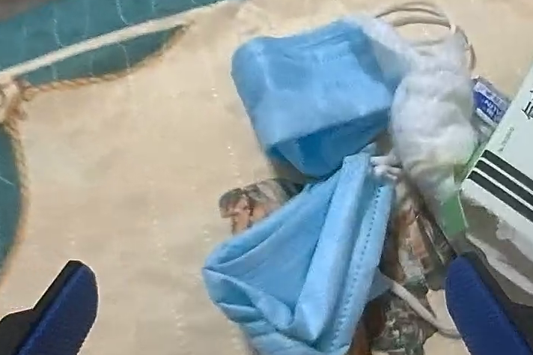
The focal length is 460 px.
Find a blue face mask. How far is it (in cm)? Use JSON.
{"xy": [310, 264], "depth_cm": 14.6}
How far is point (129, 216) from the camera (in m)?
0.18
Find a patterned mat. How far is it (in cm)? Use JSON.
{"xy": [121, 211], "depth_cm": 18.5}
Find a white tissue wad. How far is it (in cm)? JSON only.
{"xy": [430, 108], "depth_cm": 16.8}
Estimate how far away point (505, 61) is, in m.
0.21
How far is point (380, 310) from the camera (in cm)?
16.1
